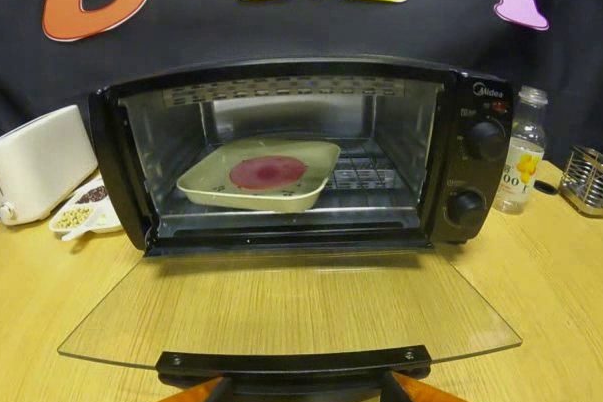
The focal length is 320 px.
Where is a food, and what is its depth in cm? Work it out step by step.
Location: (266, 172)
Edge pixels: (229, 177), (307, 167)
Apparent size = √((307 - 229)² + (177 - 167)²) = 79 px
True size ≈ 8.1 cm
Depth = focal length · true size / apparent size = 320 · 8.1 / 79 = 32.8 cm
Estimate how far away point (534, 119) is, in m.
0.28
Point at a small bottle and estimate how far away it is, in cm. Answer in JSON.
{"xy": [533, 99], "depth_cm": 26.4}
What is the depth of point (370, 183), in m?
0.33
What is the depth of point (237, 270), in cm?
28.7
